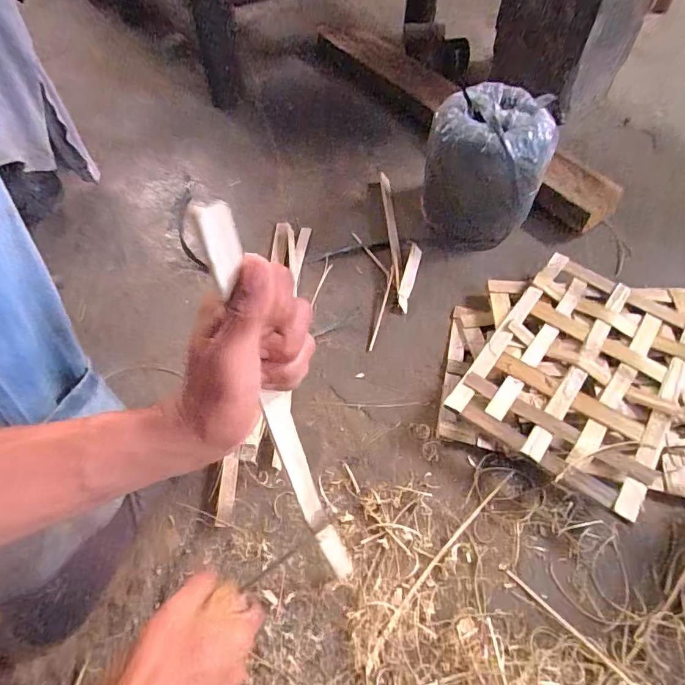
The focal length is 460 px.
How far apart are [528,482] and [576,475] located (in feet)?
0.181

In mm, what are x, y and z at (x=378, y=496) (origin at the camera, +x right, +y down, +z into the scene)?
(43, 181, 540)

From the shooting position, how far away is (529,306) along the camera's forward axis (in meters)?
0.658

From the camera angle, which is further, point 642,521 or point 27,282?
point 642,521

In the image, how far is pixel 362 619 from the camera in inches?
18.29

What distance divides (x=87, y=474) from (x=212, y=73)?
1167mm

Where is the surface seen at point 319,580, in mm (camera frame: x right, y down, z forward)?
(-24, 254, 490)

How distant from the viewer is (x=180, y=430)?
247 mm

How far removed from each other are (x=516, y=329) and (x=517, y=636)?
1.177 ft

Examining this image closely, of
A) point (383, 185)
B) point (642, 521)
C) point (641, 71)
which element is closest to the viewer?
point (642, 521)

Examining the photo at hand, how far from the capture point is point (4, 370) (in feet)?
1.074

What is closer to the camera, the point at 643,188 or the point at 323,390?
the point at 323,390

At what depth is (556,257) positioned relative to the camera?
70.5 centimetres

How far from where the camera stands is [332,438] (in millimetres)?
586

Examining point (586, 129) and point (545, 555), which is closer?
point (545, 555)

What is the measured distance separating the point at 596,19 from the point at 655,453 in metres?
0.752

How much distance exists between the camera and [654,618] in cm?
45.7

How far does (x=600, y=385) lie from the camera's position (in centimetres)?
58.9

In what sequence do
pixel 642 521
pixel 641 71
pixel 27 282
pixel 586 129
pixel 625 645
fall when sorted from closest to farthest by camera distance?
pixel 27 282
pixel 625 645
pixel 642 521
pixel 586 129
pixel 641 71

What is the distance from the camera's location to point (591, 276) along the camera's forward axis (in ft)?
2.316

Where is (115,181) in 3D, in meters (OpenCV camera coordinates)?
(-0.424, -0.301, 0.862)

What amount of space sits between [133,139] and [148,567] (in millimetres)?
876

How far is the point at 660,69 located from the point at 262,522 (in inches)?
63.85
